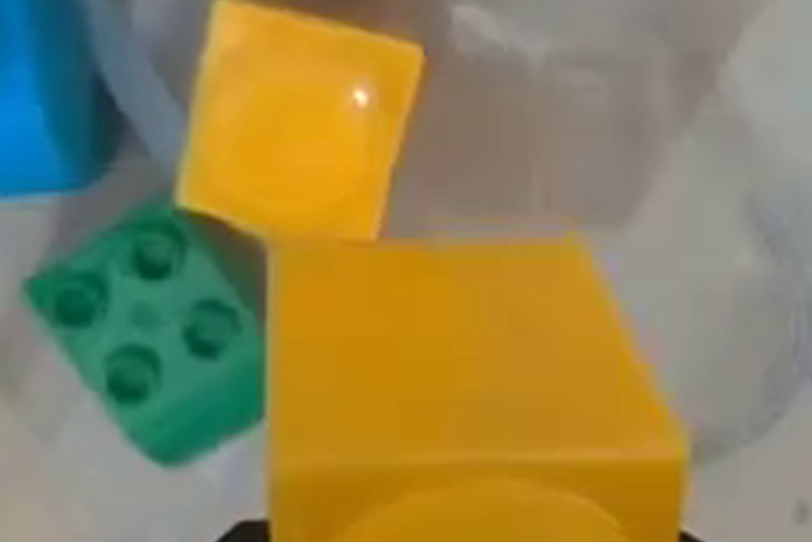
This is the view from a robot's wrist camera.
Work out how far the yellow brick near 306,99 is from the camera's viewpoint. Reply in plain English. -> From the lens, the yellow brick near 306,99 is about 15.7 centimeters away.
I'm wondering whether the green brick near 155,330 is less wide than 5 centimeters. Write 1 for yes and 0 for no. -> 1
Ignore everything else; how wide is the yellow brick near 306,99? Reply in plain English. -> The physical width of the yellow brick near 306,99 comes out to 2.9 centimeters.
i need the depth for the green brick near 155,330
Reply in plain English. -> The green brick near 155,330 is at a depth of 18.3 centimeters.
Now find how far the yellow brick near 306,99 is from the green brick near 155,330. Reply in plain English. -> The green brick near 155,330 and the yellow brick near 306,99 sit about 4.8 centimeters from each other.
